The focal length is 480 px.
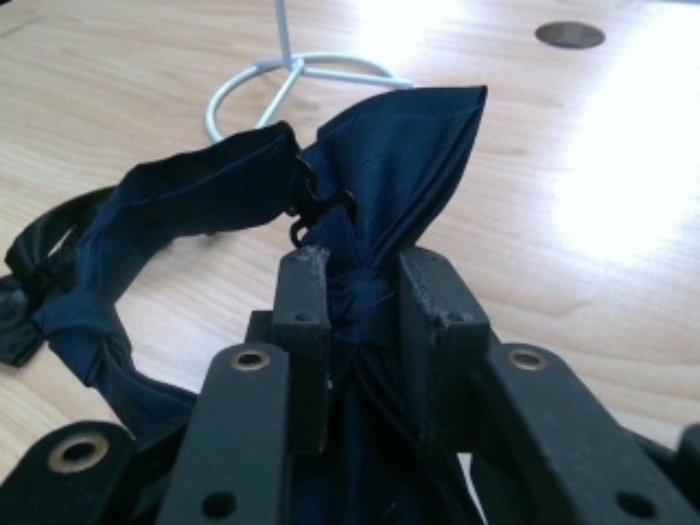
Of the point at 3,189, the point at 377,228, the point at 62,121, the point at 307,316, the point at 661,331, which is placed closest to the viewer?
the point at 307,316

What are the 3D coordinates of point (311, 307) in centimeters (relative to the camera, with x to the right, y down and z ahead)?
(-0.7, 0.8, 8.1)

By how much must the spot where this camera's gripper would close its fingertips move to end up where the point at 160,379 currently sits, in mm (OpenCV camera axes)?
(-78, 38, 73)

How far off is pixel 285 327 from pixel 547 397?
0.040 m

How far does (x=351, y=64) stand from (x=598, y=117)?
0.171 m

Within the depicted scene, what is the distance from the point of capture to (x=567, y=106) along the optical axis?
305mm

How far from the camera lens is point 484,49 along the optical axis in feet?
1.187

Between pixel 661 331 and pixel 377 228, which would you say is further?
pixel 661 331

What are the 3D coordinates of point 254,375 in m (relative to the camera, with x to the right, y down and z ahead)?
(-0.014, 0.016, 0.068)

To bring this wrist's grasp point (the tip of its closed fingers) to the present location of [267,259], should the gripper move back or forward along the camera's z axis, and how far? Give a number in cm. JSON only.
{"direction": "forward", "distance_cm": 11.4}

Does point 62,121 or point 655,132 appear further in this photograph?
point 62,121

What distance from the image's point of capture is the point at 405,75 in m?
0.340

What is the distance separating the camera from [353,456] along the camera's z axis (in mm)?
89

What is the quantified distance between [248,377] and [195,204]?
0.067 meters

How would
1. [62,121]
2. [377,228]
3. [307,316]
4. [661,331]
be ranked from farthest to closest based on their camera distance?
[62,121] > [661,331] > [377,228] > [307,316]

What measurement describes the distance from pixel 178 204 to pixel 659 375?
0.181 metres

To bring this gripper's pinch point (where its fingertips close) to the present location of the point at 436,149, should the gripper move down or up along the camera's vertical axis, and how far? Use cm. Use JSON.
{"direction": "up", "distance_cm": 3.5}

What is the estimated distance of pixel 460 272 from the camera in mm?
218

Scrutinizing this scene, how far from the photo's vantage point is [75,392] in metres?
0.183

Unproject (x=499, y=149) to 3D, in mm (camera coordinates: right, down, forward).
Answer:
(86, -65, 278)

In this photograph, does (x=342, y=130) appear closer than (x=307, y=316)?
No

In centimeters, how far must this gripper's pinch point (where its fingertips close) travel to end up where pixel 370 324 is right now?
1.7

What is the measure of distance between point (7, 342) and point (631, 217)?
28.9 cm

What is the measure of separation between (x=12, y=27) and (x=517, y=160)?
1.600ft

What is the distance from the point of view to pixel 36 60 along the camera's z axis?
38.7 cm

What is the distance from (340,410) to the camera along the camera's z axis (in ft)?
0.302

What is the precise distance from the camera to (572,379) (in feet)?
0.229
